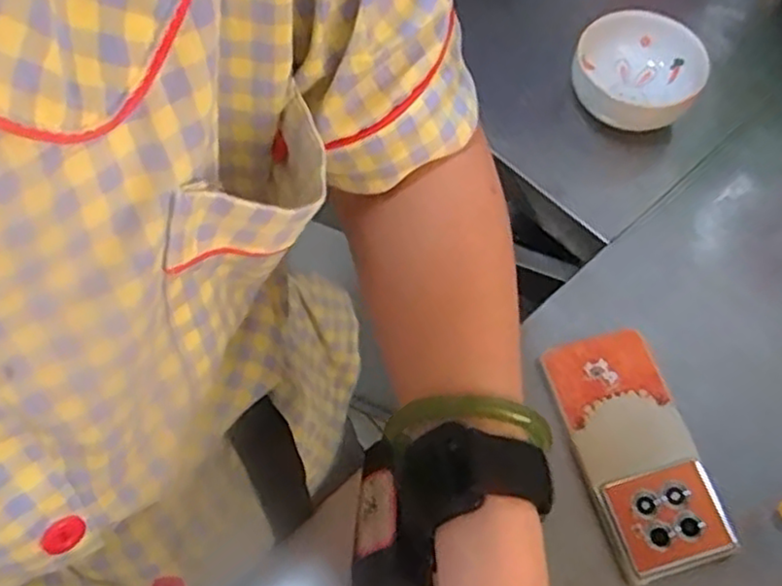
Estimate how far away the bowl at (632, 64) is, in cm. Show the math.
Endpoints: (571, 71), (710, 71)
Real span: about 11.1 cm
Span in pixels = 710 - 571 = 139 px
Focal length: about 700 px
Depth = focal length * real span / span in pixels = 700 * 11.1 / 139 = 55.9 cm
